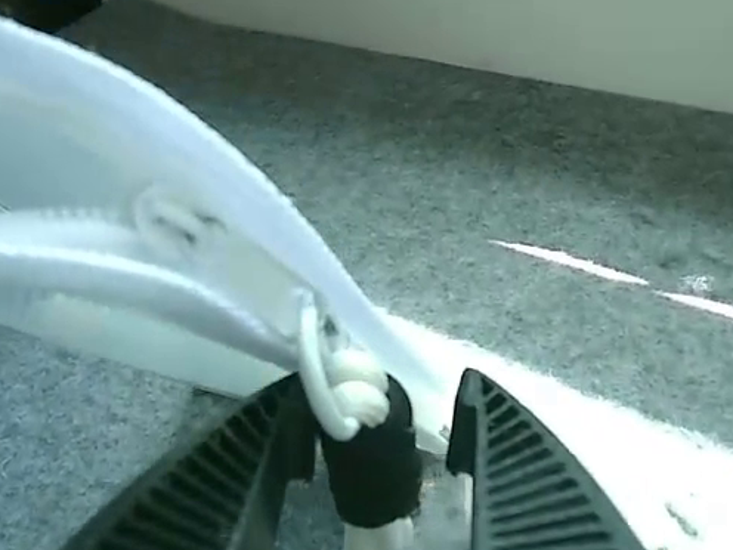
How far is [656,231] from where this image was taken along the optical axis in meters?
0.333

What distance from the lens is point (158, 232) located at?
0.322ft

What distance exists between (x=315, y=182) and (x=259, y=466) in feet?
1.018

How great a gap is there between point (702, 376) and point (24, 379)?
299 mm

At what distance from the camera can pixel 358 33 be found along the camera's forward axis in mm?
519

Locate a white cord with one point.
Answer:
(322,383)

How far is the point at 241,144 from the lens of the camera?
0.445m

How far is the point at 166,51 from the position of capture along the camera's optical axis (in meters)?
0.571

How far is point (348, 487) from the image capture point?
126mm

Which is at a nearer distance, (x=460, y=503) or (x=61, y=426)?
(x=460, y=503)

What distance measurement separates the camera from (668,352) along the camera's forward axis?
27.9cm

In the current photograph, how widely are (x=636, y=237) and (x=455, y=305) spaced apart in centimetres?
9.9

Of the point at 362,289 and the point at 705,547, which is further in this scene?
the point at 362,289

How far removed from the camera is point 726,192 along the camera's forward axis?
1.138ft

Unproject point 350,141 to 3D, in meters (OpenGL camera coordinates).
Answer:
(-0.010, 0.087, -0.430)

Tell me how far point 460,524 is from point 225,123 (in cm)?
33.0

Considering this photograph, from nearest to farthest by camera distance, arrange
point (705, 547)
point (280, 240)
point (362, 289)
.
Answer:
point (280, 240) < point (705, 547) < point (362, 289)

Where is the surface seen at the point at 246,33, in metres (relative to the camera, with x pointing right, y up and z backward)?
(-0.104, 0.210, -0.575)
